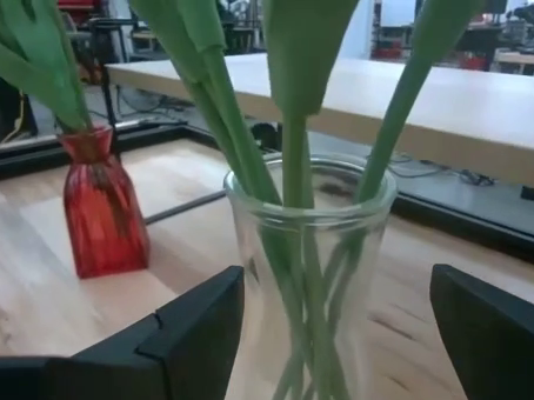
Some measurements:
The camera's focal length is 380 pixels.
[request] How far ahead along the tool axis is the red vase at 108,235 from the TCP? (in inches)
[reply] around 6.7 inches
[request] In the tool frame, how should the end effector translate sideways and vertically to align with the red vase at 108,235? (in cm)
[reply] left: 16.0 centimetres, then down: 6.3 centimetres
